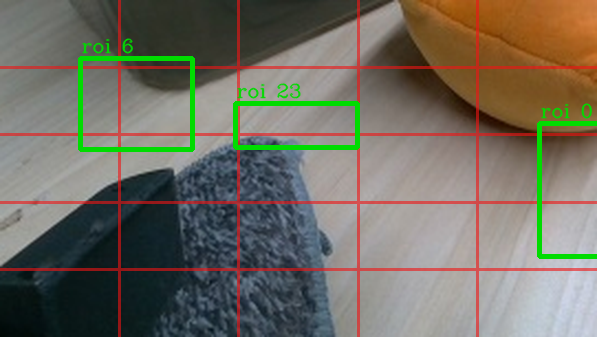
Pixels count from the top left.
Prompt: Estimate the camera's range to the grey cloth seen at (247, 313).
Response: 12.2 centimetres.

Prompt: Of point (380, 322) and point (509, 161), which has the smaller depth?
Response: Point (380, 322).

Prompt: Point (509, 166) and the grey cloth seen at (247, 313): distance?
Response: 15.2 centimetres.

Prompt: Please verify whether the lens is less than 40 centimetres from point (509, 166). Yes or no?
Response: Yes.

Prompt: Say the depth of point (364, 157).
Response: 22.4 centimetres.

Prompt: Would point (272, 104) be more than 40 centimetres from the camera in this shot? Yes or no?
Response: No.

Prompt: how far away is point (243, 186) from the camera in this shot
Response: 14.1 centimetres.

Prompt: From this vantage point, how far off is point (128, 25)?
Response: 22.6 centimetres.

